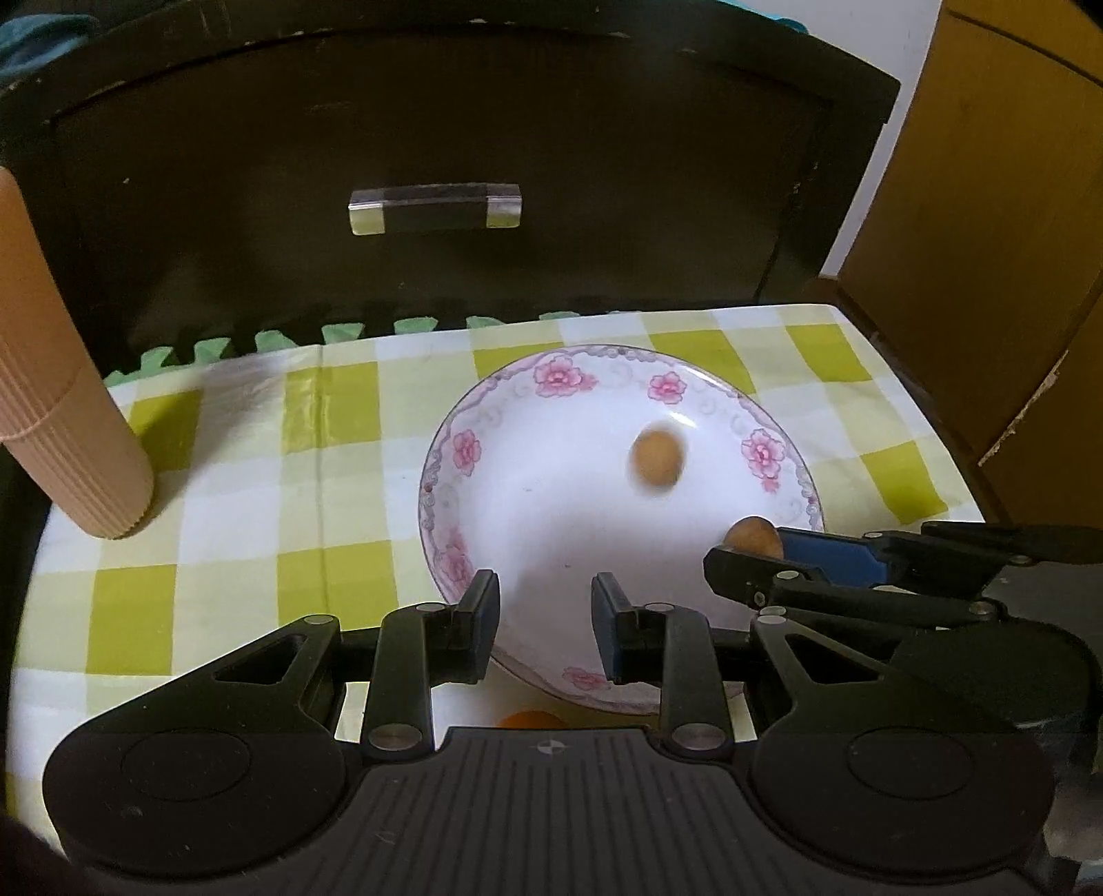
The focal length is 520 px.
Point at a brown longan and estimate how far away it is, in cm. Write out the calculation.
Location: (658, 460)
Edge pixels: (632, 445), (681, 469)
Size in the image = √((681 - 632)² + (469 - 445)²) = 55 px
Actual size ≈ 2.8 cm
Depth = focal length × actual size / size in the image = 520 × 2.8 / 55 = 26.5 cm
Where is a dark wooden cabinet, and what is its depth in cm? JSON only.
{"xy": [442, 172], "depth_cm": 23.6}
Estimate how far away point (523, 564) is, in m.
0.220
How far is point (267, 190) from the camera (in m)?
0.215
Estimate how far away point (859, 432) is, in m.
0.296
